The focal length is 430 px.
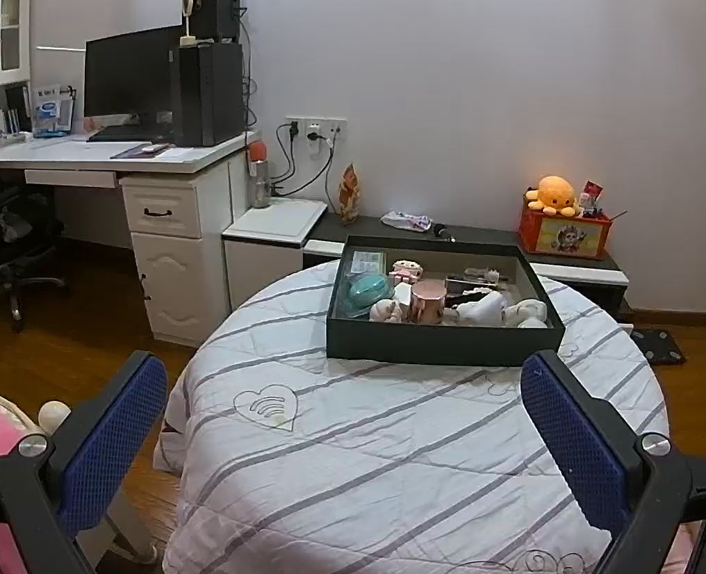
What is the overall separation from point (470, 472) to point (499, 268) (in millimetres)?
391

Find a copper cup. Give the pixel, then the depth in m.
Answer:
(427, 299), 0.525 m

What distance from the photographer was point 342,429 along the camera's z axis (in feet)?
1.31

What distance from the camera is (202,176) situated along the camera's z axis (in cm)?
128.0

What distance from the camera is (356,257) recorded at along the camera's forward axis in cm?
65.6

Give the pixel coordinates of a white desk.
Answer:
(128,162)

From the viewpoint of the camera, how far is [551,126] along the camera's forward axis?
146.1cm

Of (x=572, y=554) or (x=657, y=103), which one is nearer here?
(x=572, y=554)

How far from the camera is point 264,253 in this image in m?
1.49

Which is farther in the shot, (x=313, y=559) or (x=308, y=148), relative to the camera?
(x=308, y=148)

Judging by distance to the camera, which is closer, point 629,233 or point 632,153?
point 632,153

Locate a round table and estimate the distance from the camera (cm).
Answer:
(386,468), 36.0 cm

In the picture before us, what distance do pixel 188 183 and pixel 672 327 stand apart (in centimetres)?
224.6

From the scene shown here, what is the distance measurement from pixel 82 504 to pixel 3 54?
2.61 meters

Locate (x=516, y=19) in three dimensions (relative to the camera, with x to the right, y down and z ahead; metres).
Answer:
(0.629, -0.974, 1.288)

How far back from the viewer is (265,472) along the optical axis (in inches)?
13.73

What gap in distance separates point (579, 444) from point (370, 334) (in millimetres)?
397

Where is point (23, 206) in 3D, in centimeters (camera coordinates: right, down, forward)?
(-147.9, -31.0, 147.9)

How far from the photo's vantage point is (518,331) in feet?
1.51

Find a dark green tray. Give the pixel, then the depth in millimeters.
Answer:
[441, 350], 481 millimeters

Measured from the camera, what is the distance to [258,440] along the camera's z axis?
0.38 m
